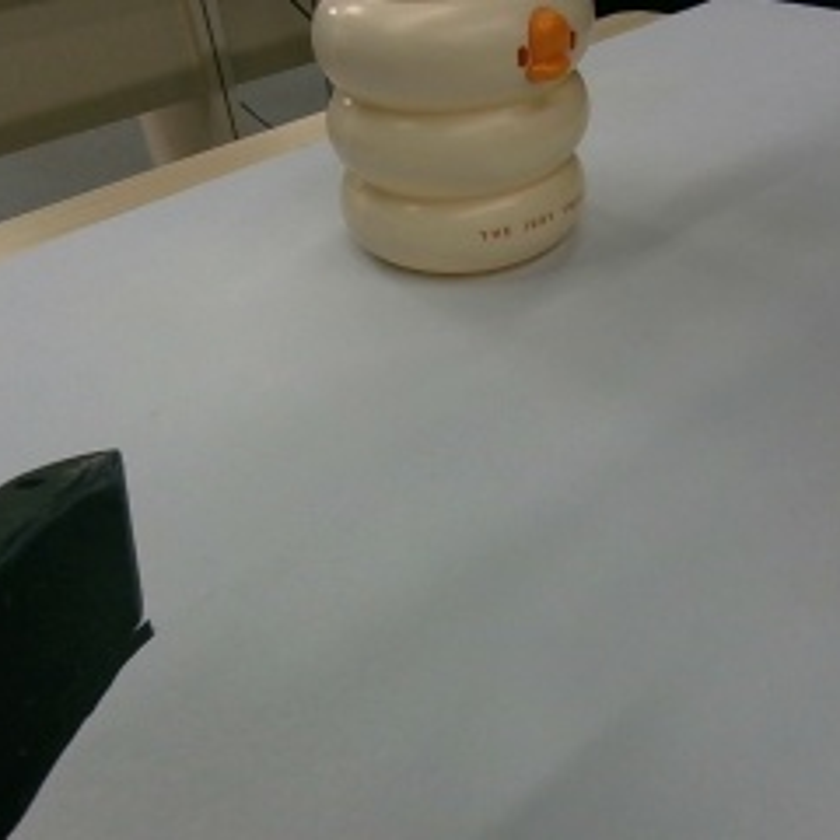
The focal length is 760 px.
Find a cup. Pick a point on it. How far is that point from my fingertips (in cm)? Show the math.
Where the fingertips would meet: at (508, 470), depth ≈ 11.4 cm
Cup: at (463, 134), depth ≈ 26.3 cm
Forward = object depth - fingertip depth = 26.3 - 11.4 = 14.9 cm
Right of the fingertips ≈ -0.3 cm
Down from the fingertips ≈ -10.7 cm
Distance = √(forward² + right² + down²) = √(14.9² + (-0.3)² + (-10.7)²) = 18.3 cm
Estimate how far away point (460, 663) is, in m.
0.18
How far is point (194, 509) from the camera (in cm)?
22.0
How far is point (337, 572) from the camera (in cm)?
20.0
